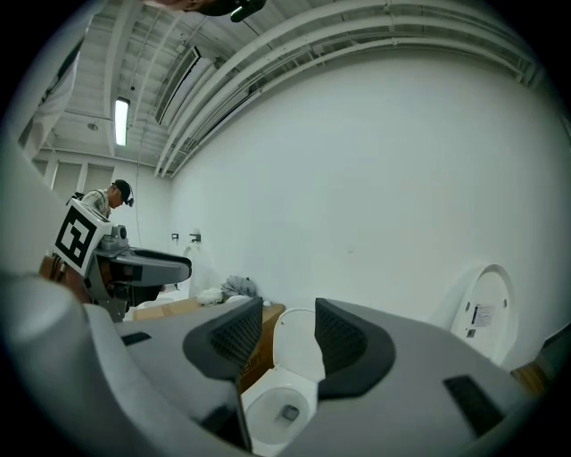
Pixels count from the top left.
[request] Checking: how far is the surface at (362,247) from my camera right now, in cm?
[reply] The surface at (362,247) sits about 61.6 cm away.
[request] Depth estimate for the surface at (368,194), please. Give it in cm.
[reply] Somewhere near 60.7 cm.
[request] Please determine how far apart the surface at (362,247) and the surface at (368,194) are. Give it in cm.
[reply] Roughly 27.1 cm.
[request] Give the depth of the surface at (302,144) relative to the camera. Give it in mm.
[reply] I'd say 820 mm.
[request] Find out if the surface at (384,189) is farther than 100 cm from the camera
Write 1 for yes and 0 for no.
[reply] 0
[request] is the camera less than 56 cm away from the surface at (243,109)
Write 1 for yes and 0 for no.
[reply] 0
